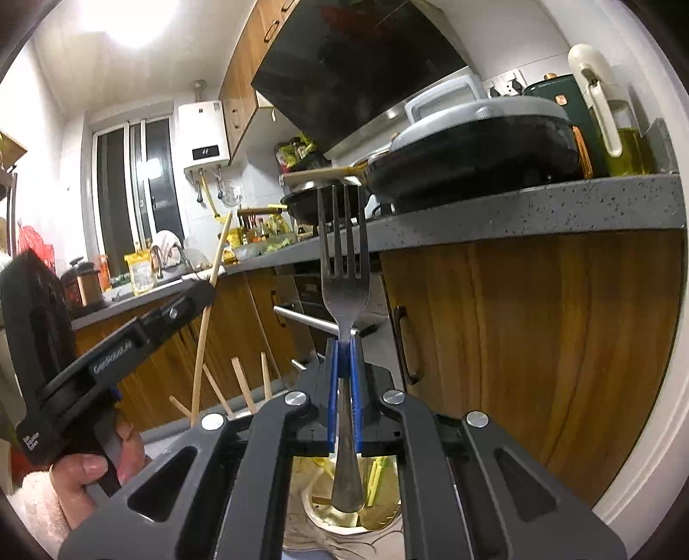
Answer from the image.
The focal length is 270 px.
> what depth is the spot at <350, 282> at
About 13.2 cm
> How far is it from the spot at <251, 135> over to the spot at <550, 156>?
About 157.2 cm
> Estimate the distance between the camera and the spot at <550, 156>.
About 18.6 cm
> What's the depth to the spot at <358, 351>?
About 10.7 cm
